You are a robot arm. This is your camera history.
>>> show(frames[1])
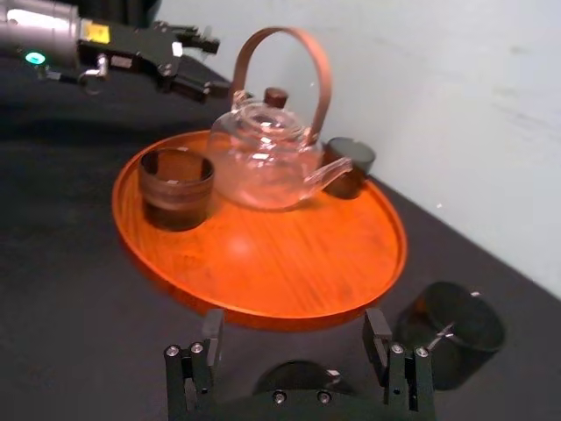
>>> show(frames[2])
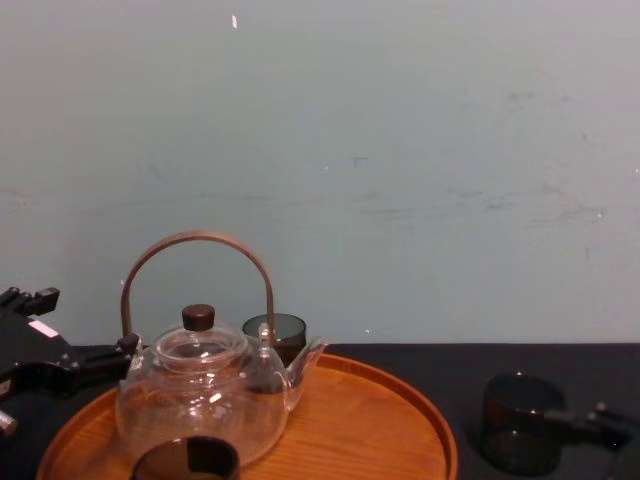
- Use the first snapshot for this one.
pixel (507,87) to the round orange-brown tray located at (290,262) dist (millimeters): 332
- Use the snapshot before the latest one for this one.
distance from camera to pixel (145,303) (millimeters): 273
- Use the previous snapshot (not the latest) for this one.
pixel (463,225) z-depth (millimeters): 484
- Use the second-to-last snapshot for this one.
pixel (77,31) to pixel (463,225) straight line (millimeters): 515
